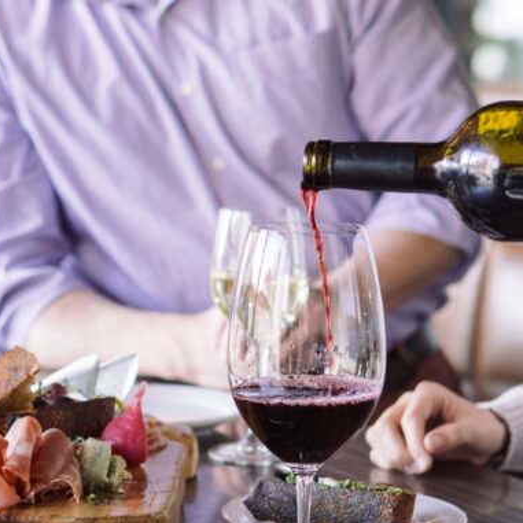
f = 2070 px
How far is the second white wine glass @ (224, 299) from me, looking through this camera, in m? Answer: I'd estimate 1.745 m.
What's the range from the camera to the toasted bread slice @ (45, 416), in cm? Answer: Depth: 141.7 cm.
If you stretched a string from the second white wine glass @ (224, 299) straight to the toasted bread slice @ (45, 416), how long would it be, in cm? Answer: It's about 36.8 cm.
